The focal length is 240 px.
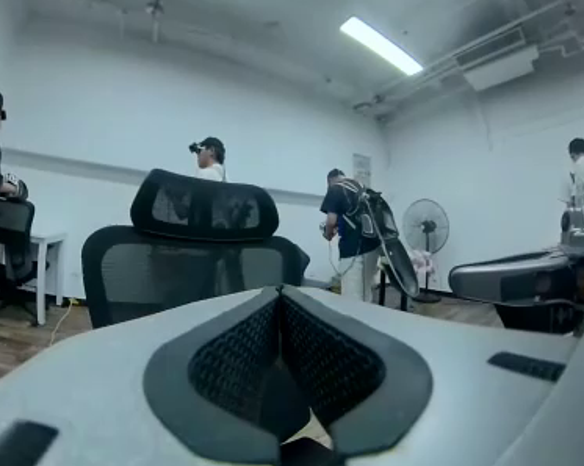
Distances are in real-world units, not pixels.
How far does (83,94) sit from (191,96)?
118.9 centimetres

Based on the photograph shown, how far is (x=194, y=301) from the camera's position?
1.590 feet

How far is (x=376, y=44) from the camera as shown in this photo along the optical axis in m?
1.776

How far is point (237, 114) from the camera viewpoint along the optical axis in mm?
2516

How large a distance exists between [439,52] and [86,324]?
5.043 meters

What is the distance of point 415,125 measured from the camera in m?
3.431

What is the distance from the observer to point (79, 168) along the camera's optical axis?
5.743 feet

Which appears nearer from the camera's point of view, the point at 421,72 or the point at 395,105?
the point at 421,72

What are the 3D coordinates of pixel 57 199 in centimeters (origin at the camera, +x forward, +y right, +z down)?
(167.8, -226.0, -18.4)

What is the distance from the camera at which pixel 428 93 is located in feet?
10.279

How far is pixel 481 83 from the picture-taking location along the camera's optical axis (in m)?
2.217

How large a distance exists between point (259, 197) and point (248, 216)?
0.192ft

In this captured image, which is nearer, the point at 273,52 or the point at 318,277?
the point at 273,52

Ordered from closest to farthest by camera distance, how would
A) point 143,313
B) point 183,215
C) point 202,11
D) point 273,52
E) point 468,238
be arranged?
point 143,313, point 183,215, point 202,11, point 273,52, point 468,238

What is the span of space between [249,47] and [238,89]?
54.1cm

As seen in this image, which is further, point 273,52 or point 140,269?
point 273,52

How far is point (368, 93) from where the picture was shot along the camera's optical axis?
3081mm

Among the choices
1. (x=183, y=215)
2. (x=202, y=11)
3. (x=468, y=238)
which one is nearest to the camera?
(x=183, y=215)

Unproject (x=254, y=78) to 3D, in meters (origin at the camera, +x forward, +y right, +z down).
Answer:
(2.570, -0.466, -1.960)

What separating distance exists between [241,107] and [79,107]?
1.843 meters

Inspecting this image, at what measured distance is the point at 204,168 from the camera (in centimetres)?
157.1

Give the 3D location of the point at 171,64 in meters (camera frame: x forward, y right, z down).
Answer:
(2.012, -1.372, -1.850)

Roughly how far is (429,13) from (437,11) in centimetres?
9.7
